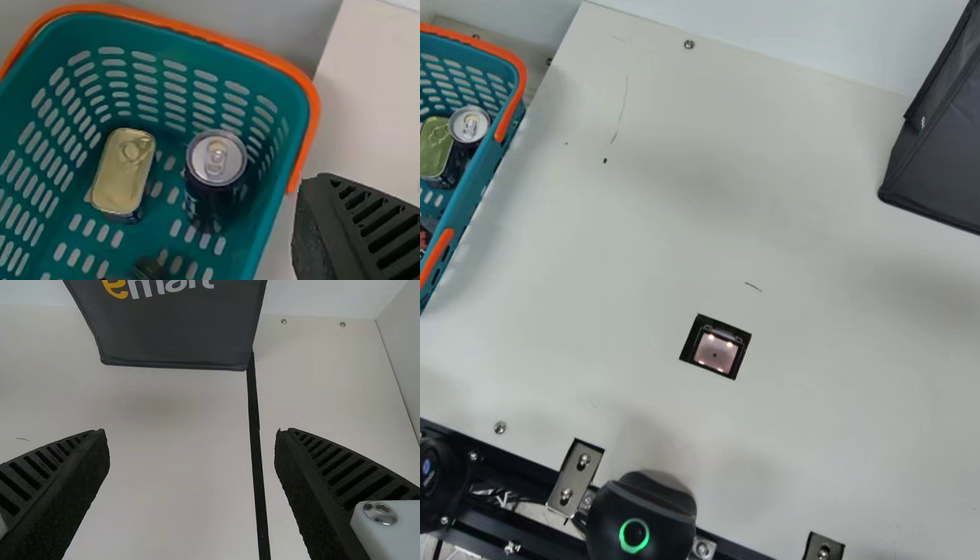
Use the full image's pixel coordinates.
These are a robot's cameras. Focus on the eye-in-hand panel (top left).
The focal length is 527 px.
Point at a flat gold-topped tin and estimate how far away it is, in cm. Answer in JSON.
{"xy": [123, 174], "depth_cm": 57.5}
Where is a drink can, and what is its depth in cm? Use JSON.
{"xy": [215, 158], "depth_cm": 47.0}
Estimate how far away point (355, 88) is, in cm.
51.3
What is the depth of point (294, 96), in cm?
45.8
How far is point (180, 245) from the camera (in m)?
0.59
